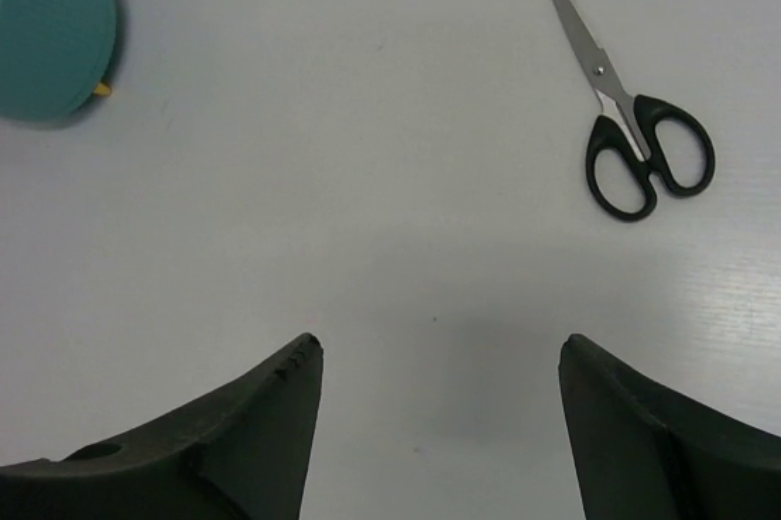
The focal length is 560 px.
1. If the round teal plastic organiser cup located at 52,10 is nudged a bit to the right in the camera view, does the horizontal gap between it and the scissors located at 627,123 shrink?
yes
2. If the round teal plastic organiser cup located at 52,10 and the scissors located at 627,123 were packed in a box in reverse order from how the photo shows them, which side would the round teal plastic organiser cup located at 52,10 be on, right or left?
right
3. Moving your eyes downward from the top of the picture, which do you hit first: the scissors located at 627,123 or the round teal plastic organiser cup located at 52,10?
the round teal plastic organiser cup
